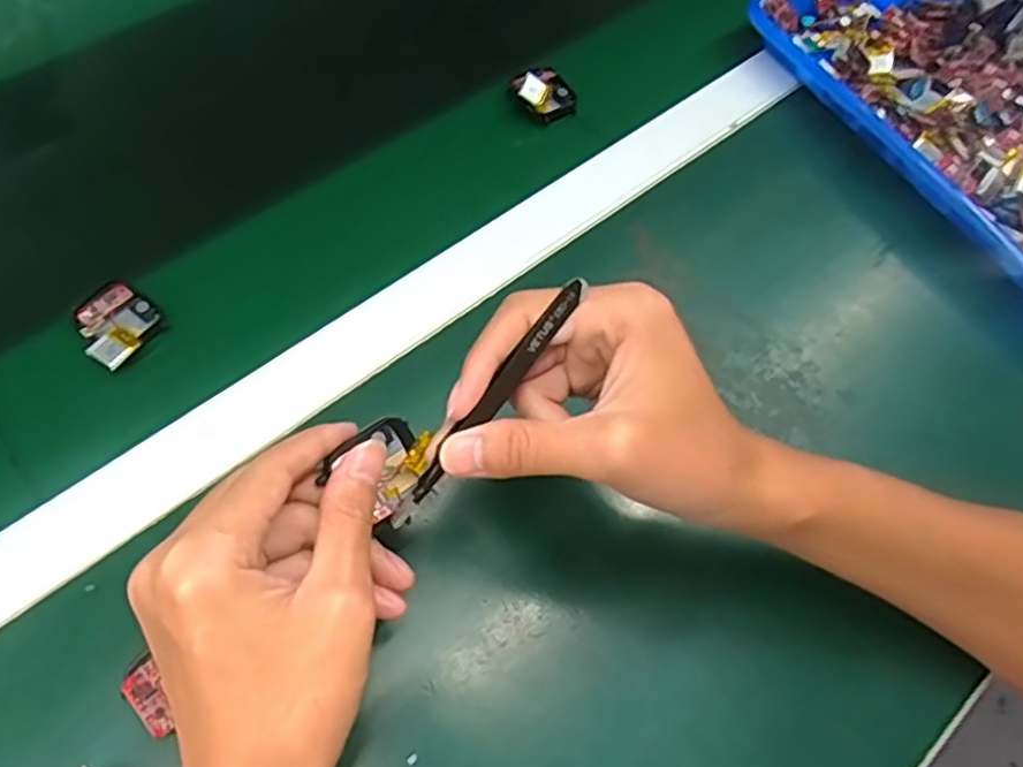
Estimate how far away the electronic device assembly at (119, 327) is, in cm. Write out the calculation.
Edges: (87, 356), (151, 300)
Actual size parallel to the image plane: about 4.7 cm
Apparent size = sqrt((151 - 87)^2 + (356 - 300)^2) = 85 px
Focal length: about 730 px
Depth = focal length * actual size / apparent size = 730 * 4.7 / 85 = 40.4 cm
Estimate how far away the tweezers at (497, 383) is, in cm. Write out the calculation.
Edges: (585, 281), (412, 497)
Actual size parallel to the image plane: about 10.7 cm
Apparent size = sqrt((585 - 412)^2 + (497 - 281)^2) = 277 px
Depth = focal length * actual size / apparent size = 730 * 10.7 / 277 = 28.2 cm
